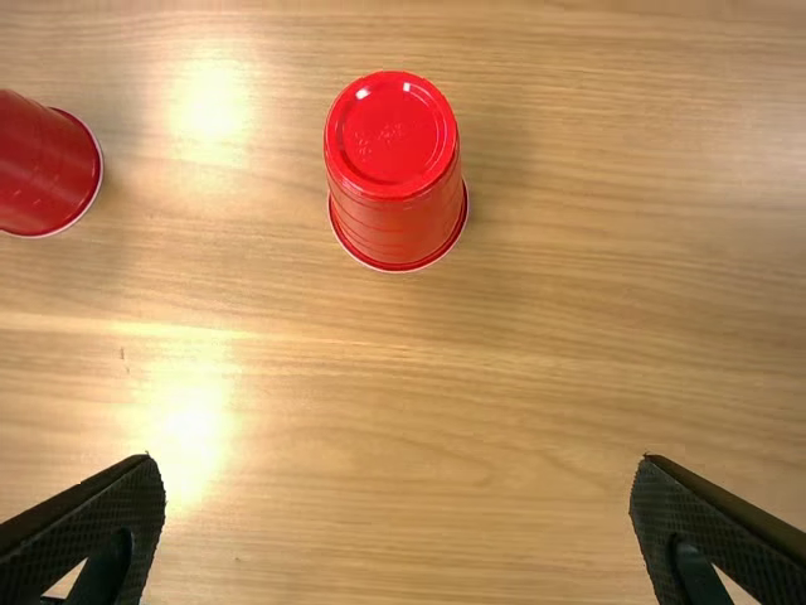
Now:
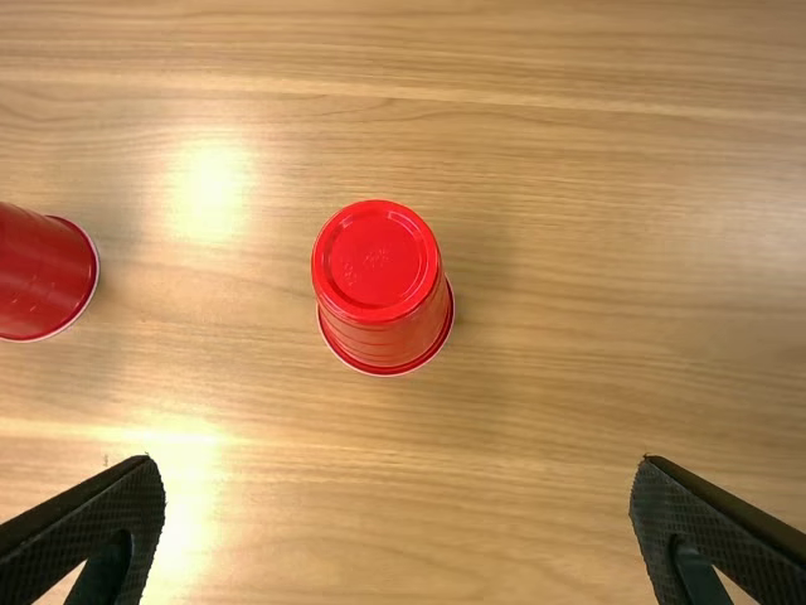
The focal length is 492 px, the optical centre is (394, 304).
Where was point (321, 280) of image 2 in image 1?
[335, 154]
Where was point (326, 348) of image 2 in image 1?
[337, 245]
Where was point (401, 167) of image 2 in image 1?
[415, 55]
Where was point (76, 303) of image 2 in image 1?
[81, 198]
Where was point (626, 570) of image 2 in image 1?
[629, 460]
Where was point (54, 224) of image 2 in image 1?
[54, 115]
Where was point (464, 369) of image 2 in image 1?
[477, 267]
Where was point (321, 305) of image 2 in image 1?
[333, 186]
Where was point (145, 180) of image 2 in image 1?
[145, 70]
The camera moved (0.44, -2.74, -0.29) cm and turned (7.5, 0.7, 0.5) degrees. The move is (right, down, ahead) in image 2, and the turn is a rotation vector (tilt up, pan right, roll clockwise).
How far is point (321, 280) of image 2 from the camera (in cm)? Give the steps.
Same point in image 1: (335, 154)
Lens distortion: small
With the camera's turn undone = (335, 154) rotated by (-7.5, -0.7, -0.5) degrees = (330, 222)
Disparity in y = 222 - 280 = -58 px
Pixels from centre = 222 - 304 = -82 px
Depth = (focal length × move down - pixels from centre × move ahead) / disparity = (492 × (-2.74) - (-82) × (-0.29)) / (-58) = (-1348.08 - 23.78) / (-58) = -1371.86 / (-58) = 23.7 cm
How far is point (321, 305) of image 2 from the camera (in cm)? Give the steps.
Same point in image 1: (333, 186)
Lens distortion: small
With the camera's turn undone = (333, 186) rotated by (-7.5, -0.7, -0.5) degrees = (328, 253)
Disparity in y = 253 - 305 = -52 px
Pixels from centre = 253 - 304 = -51 px
Depth = (focal length × move down - pixels from centre × move ahead) / disparity = (492 × (-2.74) - (-51) × (-0.29)) / (-52) = (-1348.08 - 14.79) / (-52) = -1362.87 / (-52) = 26.2 cm
